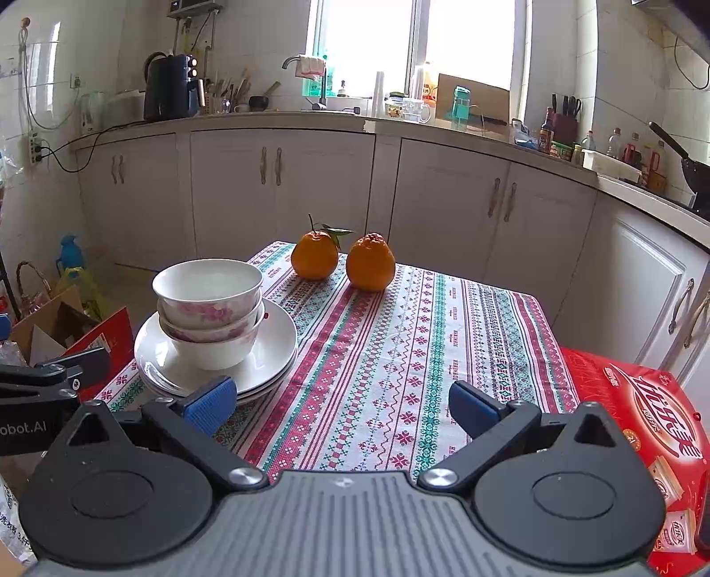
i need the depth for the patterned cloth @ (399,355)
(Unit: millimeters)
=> Approximately 412 millimeters.
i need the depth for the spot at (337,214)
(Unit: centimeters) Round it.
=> Approximately 118 centimeters.
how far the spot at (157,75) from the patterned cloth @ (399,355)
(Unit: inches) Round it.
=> Approximately 58 inches.
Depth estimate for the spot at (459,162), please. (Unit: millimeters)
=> Approximately 990 millimeters.
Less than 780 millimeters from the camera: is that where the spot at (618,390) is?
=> Yes.
